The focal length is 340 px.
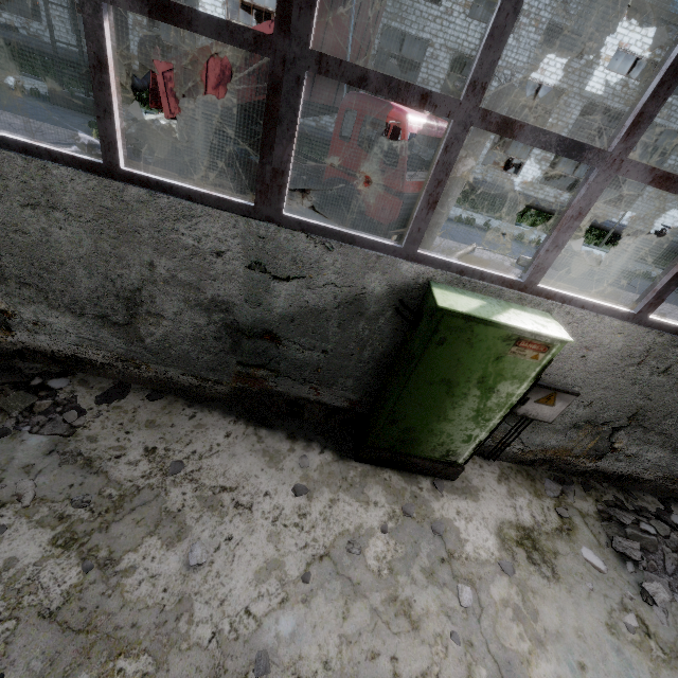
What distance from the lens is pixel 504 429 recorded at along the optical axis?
184 inches

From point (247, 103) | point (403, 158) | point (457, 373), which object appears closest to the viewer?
point (457, 373)

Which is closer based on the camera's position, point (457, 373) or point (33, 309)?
point (457, 373)

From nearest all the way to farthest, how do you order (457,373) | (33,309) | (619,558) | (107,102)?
(107,102), (457,373), (33,309), (619,558)

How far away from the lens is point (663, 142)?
987 inches

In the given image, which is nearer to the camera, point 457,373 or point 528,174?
point 457,373

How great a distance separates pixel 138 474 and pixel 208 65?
10.9 metres

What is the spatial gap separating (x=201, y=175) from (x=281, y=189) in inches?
411

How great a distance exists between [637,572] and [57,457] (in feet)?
22.8

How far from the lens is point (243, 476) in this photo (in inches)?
154

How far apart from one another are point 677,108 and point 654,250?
8853mm

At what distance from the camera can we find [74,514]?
3.20 metres

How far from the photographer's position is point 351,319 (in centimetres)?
371

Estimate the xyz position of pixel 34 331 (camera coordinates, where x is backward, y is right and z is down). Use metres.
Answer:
(-4.01, -3.60, -0.09)

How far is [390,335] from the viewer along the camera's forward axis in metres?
3.81

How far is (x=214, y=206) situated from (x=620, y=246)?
2749cm

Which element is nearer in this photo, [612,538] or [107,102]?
[107,102]

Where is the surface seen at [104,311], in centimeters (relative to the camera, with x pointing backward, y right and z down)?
(-380, -263, -30)

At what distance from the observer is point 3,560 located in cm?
282

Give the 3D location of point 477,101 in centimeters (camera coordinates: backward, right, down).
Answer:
(-253, 103, -178)

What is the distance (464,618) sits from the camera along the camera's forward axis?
3377 millimetres

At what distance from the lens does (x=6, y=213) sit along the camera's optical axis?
125 inches

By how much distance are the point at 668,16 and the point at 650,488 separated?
90.5 ft
